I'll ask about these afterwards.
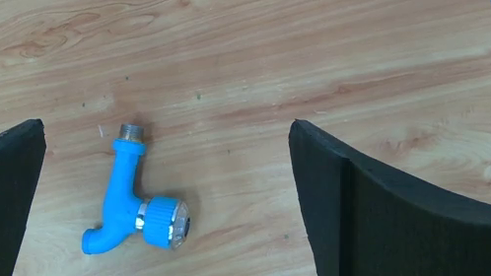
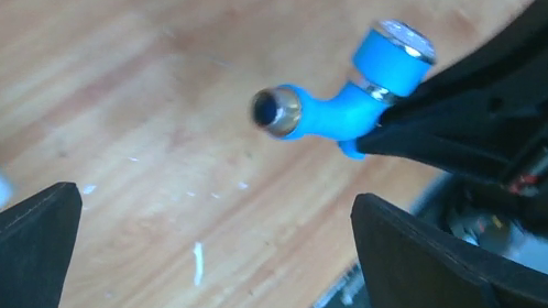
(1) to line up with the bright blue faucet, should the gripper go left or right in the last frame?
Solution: Right
